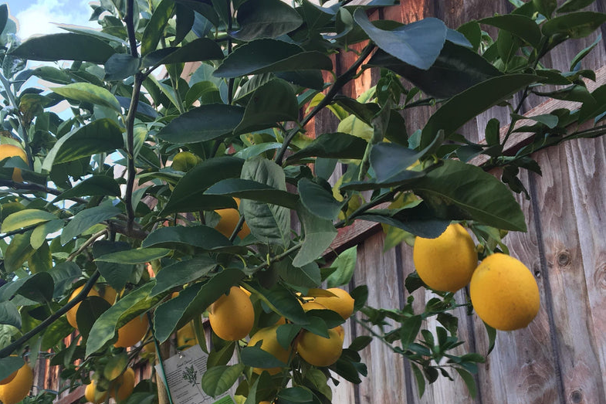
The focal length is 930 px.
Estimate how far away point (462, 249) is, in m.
0.79
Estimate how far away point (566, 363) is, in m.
1.39
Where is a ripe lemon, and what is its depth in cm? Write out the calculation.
Location: (504, 293)
Endpoints: (486, 256), (521, 327)
Apparent size = sqrt((521 - 486)**2 + (327 - 256)**2) = 79 px
True size ~ 6.6 cm
Distance = focal length * true size / apparent size = 930 * 6.6 / 79 = 77.7 cm
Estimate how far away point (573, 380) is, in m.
1.37
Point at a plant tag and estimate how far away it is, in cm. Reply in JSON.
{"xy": [195, 400], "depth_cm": 110.9}
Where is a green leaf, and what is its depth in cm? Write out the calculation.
Location: (442, 70)
Endpoints: (368, 65), (499, 70)
Apparent size = sqrt((499 - 368)**2 + (70 - 65)**2) = 131 px
True size ~ 10.1 cm
Distance = focal length * true size / apparent size = 930 * 10.1 / 131 = 71.7 cm
